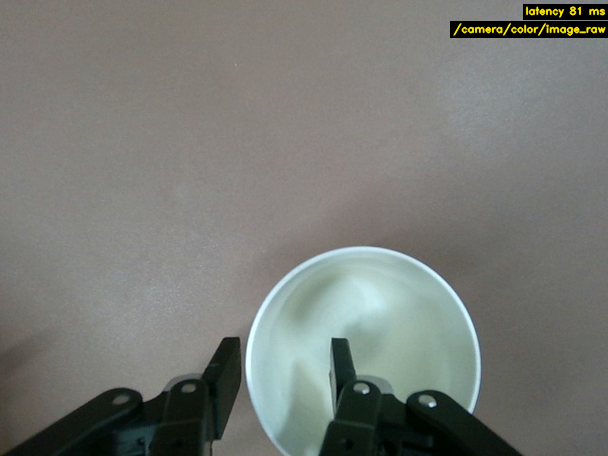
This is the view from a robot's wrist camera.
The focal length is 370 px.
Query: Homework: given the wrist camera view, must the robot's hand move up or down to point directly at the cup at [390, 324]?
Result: up
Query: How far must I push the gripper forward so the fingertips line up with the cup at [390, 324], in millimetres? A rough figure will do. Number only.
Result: 25
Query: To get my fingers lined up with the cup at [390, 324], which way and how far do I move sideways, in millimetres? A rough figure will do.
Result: right by 53
